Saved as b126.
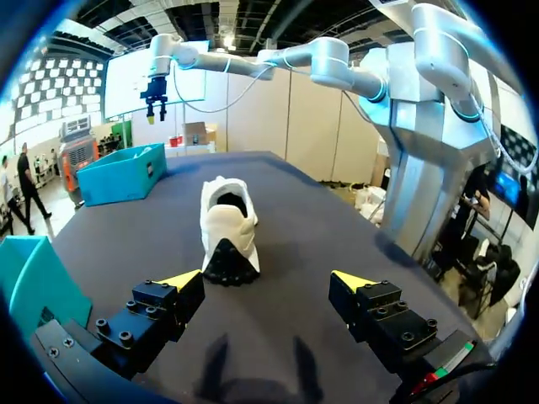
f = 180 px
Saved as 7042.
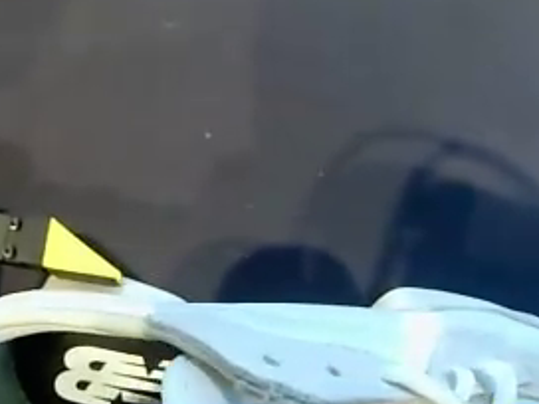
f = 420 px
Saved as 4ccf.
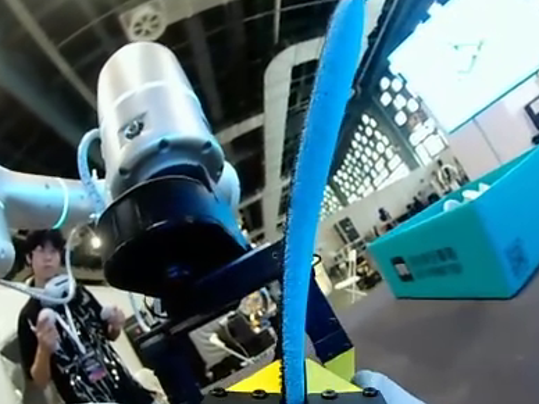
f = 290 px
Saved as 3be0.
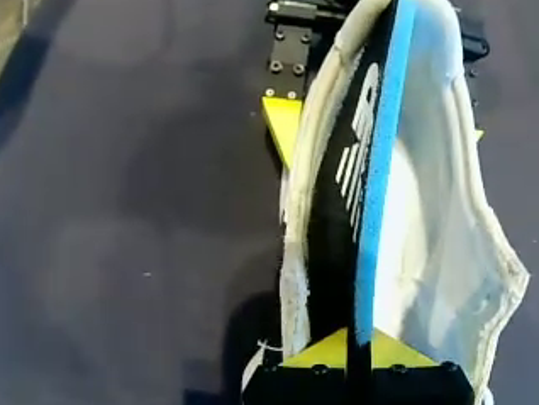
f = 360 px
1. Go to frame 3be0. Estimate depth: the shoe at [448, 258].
In camera coordinates, the shoe at [448, 258] has a depth of 4.9 inches.
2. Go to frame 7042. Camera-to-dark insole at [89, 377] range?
The depth of the dark insole at [89, 377] is 5.8 inches.
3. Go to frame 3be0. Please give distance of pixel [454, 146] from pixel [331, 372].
Pixel [454, 146] and pixel [331, 372] sit about 3.7 inches from each other.
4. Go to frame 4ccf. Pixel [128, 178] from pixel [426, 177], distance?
The vector from pixel [128, 178] to pixel [426, 177] has a length of 291.9 inches.
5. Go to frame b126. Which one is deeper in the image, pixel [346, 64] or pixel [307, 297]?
Of pixel [307, 297] and pixel [346, 64], the camera is farther from pixel [346, 64].
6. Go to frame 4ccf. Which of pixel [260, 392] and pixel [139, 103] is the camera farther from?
Of pixel [260, 392] and pixel [139, 103], the more remote from the camera is pixel [139, 103].
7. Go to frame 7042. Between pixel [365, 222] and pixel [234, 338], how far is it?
Between pixel [234, 338] and pixel [365, 222], the distance is 4.8 inches.
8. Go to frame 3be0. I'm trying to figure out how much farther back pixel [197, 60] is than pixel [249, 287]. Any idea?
The range offset of pixel [197, 60] beyond pixel [249, 287] is 1.9 inches.
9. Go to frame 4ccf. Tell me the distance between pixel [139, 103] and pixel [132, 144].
As the crow flies, pixel [139, 103] to pixel [132, 144] is 1.6 inches.
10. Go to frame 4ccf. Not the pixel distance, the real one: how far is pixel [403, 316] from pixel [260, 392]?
The distance of pixel [403, 316] from pixel [260, 392] is about 19.7 inches.
